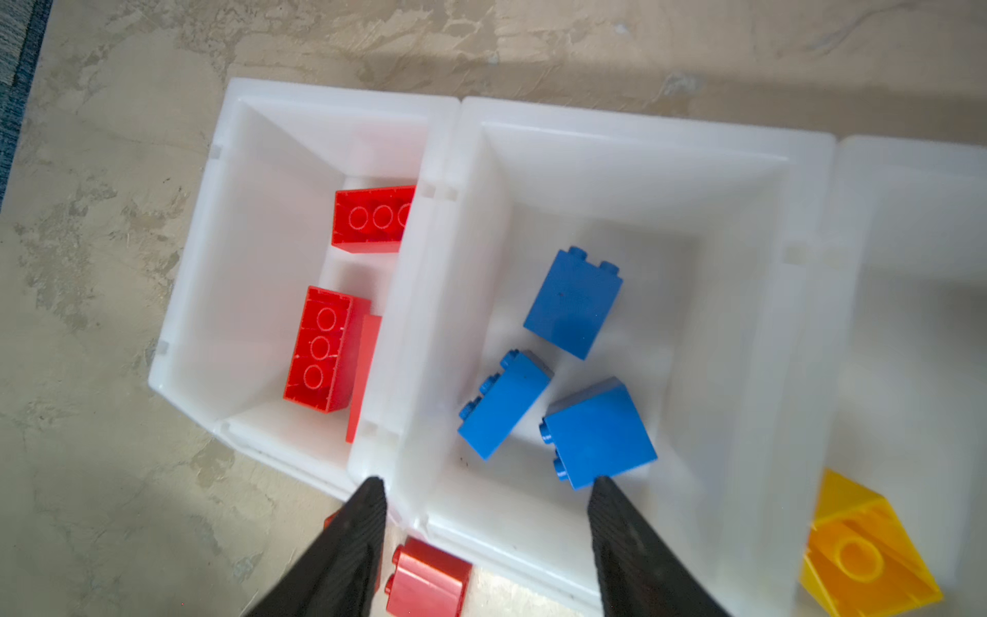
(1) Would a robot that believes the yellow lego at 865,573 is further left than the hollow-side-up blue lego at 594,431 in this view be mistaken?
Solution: yes
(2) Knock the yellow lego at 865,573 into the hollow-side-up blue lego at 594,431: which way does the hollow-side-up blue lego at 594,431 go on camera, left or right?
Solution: left
